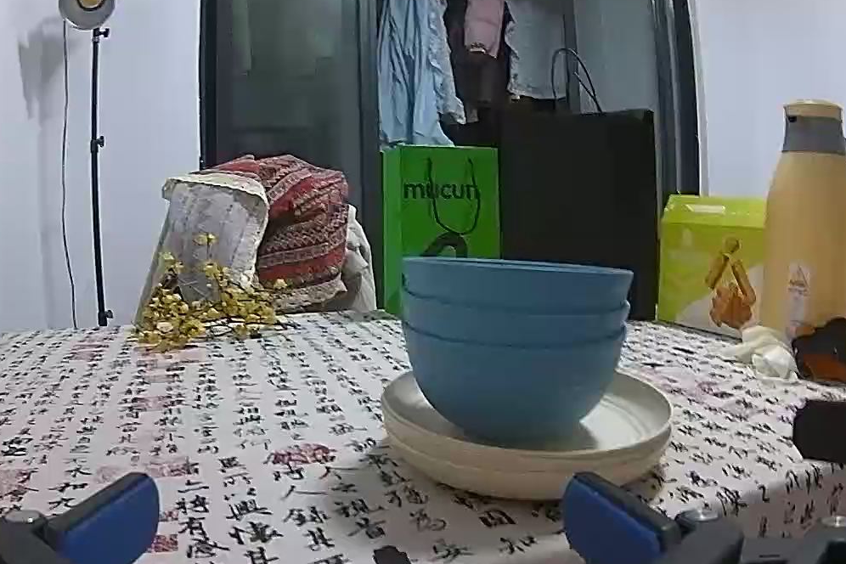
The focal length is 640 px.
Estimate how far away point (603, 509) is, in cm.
12.1
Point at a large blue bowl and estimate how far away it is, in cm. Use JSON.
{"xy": [507, 394], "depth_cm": 36.2}
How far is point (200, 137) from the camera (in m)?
2.24
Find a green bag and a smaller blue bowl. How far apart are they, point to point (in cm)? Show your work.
Green bag: at (442, 194), depth ≈ 99.5 cm
Smaller blue bowl: at (442, 318), depth ≈ 36.7 cm
Difference in the image plane ≈ 21.6 cm
Depth difference = 99.5 - 36.7 = 62.8 cm
Distance = sqrt(difference in the image plane^2 + depth difference^2) = sqrt(21.6^2 + 62.8^2) = 66.4 cm
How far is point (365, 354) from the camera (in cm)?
77.4
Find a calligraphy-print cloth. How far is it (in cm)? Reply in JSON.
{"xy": [295, 536], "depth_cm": 33.0}
